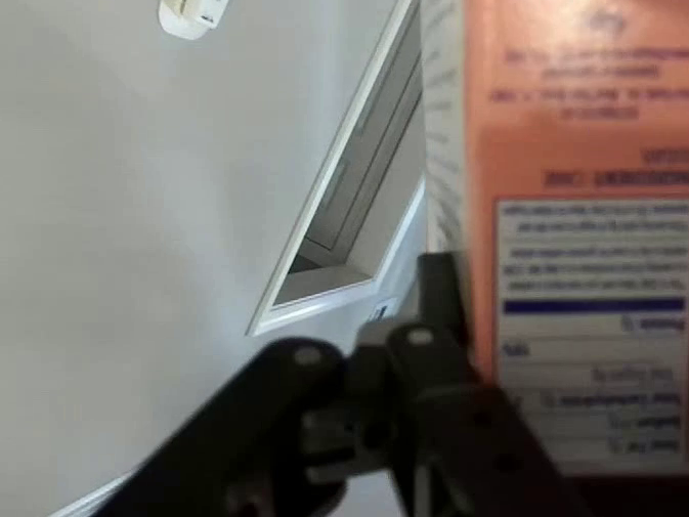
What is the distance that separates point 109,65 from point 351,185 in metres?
1.58

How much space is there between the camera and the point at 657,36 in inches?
4.22

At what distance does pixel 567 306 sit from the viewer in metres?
0.12

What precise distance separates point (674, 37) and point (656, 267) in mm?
35

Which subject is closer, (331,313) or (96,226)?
(96,226)

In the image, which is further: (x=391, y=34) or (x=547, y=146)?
(x=391, y=34)

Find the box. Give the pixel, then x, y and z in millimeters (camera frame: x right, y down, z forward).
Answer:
(598, 121), at (38, -21, 111)

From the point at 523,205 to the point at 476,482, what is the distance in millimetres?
46

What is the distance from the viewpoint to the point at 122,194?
3.537ft

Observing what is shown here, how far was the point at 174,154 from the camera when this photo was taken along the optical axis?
1.14 metres

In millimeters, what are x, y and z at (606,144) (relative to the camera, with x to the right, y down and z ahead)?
(40, -17, 111)

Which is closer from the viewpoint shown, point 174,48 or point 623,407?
point 623,407

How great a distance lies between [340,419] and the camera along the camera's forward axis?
0.12 metres

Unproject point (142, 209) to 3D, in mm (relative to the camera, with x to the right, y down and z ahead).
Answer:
(-298, -74, 1140)

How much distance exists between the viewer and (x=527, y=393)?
0.400 feet

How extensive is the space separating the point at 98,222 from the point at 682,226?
1028 mm

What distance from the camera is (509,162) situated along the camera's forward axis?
11.3 centimetres

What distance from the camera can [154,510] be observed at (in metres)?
0.09
